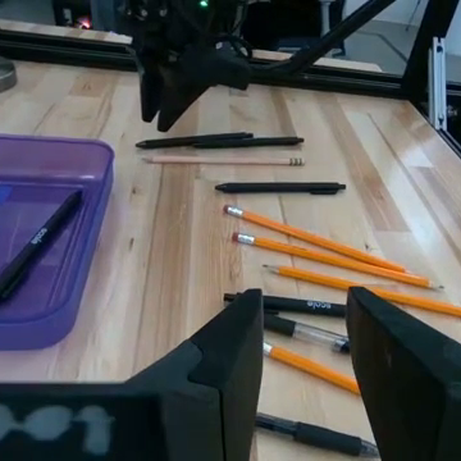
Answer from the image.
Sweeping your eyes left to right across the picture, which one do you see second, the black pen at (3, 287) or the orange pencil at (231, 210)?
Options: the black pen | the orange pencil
the orange pencil
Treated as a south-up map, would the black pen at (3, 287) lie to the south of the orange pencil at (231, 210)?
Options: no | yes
no
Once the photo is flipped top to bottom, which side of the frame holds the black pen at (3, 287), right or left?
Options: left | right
left
